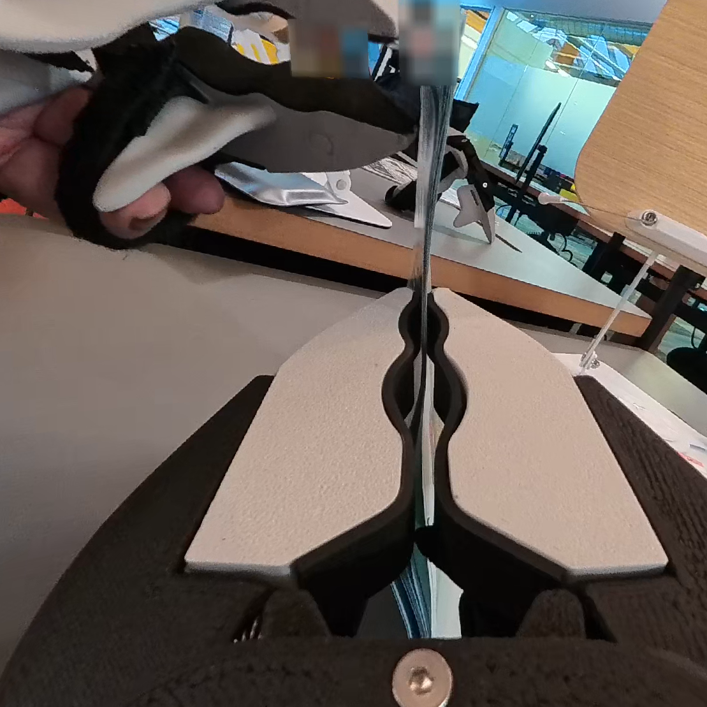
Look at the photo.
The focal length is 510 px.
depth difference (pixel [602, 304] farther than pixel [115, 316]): 0.316 meters
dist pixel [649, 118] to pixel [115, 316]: 0.419 meters
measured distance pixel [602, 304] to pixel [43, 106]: 0.624 meters
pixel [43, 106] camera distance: 0.149 meters
